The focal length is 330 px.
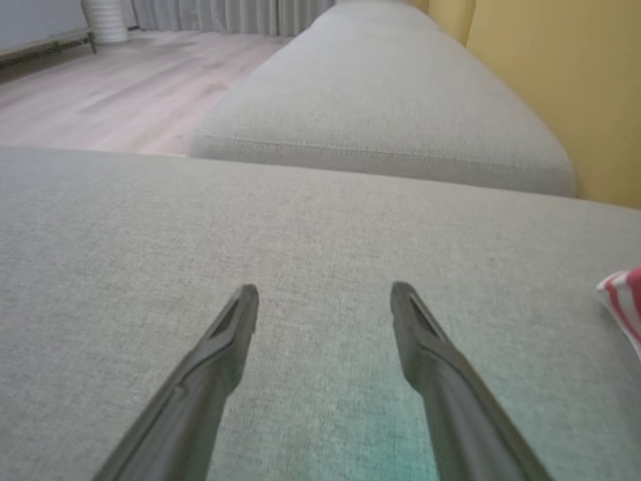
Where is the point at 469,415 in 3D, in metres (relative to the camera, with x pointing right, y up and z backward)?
(0.030, -0.035, -0.063)

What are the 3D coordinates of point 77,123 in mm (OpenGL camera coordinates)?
(-1014, 487, -1383)

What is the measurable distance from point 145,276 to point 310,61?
63.2 cm

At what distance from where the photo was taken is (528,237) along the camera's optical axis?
0.220 meters

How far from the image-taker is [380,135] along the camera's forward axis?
1.442 feet

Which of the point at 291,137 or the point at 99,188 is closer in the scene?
the point at 99,188

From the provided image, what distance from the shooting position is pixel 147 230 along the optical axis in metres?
0.199

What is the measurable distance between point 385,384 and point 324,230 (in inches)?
4.18

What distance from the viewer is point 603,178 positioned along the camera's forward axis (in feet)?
1.400

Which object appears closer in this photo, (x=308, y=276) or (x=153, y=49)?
(x=308, y=276)

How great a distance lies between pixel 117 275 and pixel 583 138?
0.589 meters

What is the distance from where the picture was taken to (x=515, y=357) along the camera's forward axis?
14.0 cm

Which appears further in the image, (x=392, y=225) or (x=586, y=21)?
(x=586, y=21)

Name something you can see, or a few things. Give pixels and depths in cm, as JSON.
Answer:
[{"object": "yellow wall", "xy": [612, 87], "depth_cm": 43.1}]

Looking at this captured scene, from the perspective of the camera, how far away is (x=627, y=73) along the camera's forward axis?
0.409 metres

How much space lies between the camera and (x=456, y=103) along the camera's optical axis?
504 millimetres

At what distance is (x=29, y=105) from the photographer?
1.571 meters

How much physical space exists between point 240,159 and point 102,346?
1.152 ft
